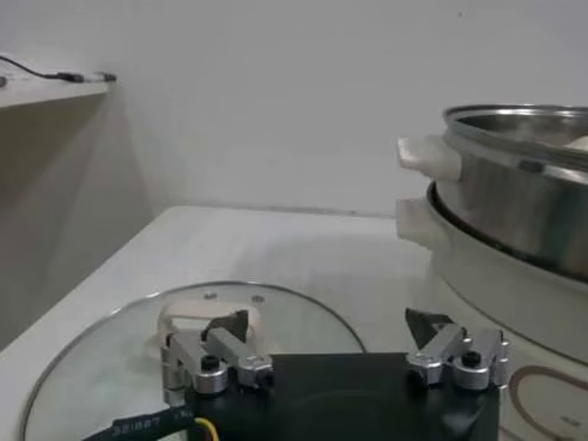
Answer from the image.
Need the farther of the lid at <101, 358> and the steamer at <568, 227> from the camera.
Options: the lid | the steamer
the lid
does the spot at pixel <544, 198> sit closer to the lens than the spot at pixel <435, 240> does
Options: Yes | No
Yes
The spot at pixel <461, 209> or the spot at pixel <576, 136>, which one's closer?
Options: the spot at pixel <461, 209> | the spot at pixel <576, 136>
the spot at pixel <461, 209>
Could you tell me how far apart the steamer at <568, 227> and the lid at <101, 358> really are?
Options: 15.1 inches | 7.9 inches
15.1 inches
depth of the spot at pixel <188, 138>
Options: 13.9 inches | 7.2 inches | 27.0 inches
27.0 inches
